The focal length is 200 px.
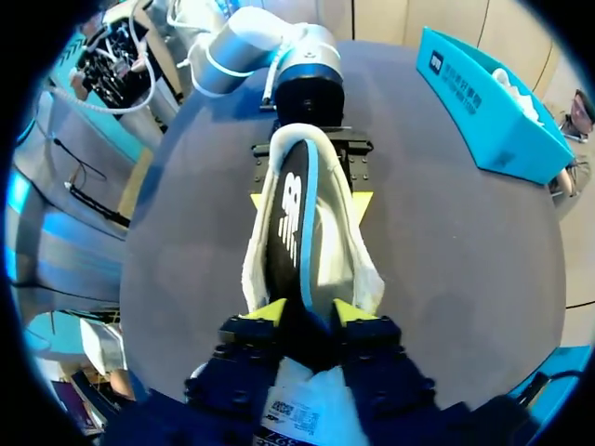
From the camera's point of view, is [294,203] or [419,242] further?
[419,242]

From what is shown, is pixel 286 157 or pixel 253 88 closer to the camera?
pixel 286 157

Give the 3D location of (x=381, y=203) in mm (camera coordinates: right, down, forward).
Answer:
(85, -31, 224)

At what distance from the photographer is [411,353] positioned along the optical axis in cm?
16.4

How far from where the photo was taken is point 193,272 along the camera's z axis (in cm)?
22.0

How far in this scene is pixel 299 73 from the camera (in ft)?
0.435

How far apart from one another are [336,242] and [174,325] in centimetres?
25.0

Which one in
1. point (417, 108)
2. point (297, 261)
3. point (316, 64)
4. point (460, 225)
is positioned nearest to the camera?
point (297, 261)

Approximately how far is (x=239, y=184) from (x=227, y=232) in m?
0.070

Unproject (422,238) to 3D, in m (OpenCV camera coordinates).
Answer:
(0.132, 0.012, 0.205)

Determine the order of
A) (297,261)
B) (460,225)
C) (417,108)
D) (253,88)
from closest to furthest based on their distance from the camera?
(297,261), (460,225), (417,108), (253,88)

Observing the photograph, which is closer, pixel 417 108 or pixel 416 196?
pixel 416 196

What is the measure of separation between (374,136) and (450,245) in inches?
7.43

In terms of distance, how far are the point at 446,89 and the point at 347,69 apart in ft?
0.757

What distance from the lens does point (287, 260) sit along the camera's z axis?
112 millimetres

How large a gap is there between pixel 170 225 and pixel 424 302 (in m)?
0.362

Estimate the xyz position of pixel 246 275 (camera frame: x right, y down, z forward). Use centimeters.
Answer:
(-4.1, 3.0, 11.7)

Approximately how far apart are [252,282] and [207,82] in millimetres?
323

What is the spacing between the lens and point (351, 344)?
0.235 ft

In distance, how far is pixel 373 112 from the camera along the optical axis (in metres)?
0.278

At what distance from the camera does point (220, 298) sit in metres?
0.206

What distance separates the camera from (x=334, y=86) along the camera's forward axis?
0.457 feet

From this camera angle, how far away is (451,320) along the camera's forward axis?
0.169 metres
